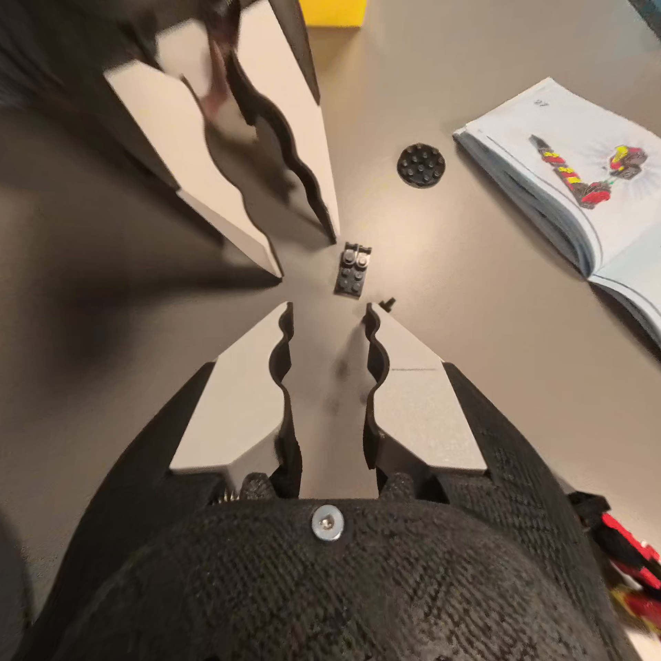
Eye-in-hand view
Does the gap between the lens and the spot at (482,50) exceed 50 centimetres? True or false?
false
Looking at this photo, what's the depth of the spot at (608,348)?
Its depth is about 17 centimetres.
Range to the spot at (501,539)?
The spot at (501,539) sits about 5 centimetres away.
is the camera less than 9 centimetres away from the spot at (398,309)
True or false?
false
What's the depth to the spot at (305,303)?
Roughly 17 centimetres.
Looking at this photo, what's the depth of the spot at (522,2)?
Its depth is about 23 centimetres.
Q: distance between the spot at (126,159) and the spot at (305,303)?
Somewhere around 15 centimetres.
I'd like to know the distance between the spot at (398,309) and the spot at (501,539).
13 centimetres
